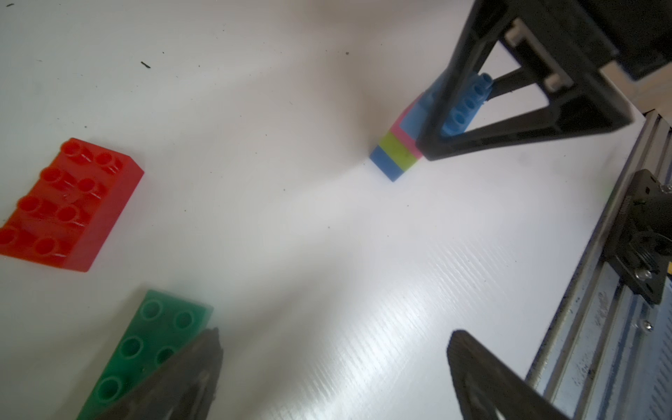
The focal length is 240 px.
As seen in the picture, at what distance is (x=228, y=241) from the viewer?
15.7 cm

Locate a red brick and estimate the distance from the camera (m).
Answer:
(68, 203), 0.123 m

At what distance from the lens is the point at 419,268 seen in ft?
0.63

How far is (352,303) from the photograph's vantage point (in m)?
0.17

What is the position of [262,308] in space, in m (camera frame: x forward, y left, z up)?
(0.151, 0.046, -0.060)

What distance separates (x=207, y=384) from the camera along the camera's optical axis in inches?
3.39

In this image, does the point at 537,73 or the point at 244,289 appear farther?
the point at 244,289

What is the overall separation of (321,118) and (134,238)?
158 mm

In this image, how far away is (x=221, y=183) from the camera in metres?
0.17

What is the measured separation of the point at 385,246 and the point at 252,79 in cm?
17.3

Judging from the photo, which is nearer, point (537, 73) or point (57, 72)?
point (537, 73)

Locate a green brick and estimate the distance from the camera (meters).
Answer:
(145,348), 0.113 meters

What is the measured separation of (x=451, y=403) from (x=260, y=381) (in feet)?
0.45

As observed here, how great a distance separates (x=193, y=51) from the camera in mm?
192

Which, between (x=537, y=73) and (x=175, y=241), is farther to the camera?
(x=175, y=241)

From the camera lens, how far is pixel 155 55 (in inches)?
7.16

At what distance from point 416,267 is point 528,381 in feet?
0.42

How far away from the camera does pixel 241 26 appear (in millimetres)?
214

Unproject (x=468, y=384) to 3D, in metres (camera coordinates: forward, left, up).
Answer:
(0.082, -0.047, -0.057)
